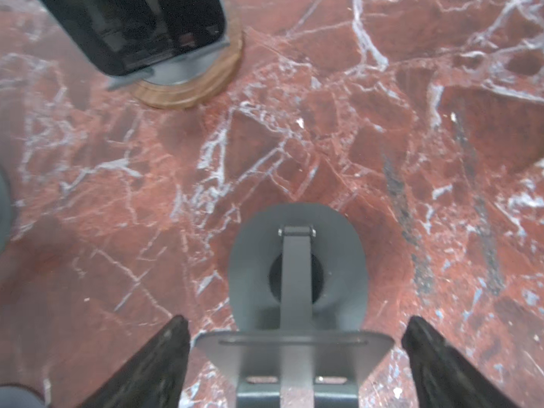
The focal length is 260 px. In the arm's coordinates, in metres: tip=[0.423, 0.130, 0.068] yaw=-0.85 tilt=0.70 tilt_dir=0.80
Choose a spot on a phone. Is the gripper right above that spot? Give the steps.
Phone: at (136, 4)
Going straight down, the gripper lands at: (298, 297)
Error right in the image: about -0.068 m
Error up in the image: about 0.127 m
Image right, in the arm's axes = (cos(yaw), sin(yaw)) = (cos(-0.85), sin(-0.85)) = (0.660, -0.751)
Image up, in the arm's axes = (-sin(yaw), cos(yaw)) = (0.751, 0.660)
Move = error right * image right + error up * image up = -0.068 * (0.660, -0.751) + 0.127 * (0.751, 0.660) = (0.050, 0.135) m
Target = tip + move = (0.423, 0.130) + (0.050, 0.135) = (0.473, 0.265) m
Distance to move = sqrt(0.050^2 + 0.135^2) = 0.144 m
Lined up (within 0.02 m)? 0.144 >= 0.02, so no
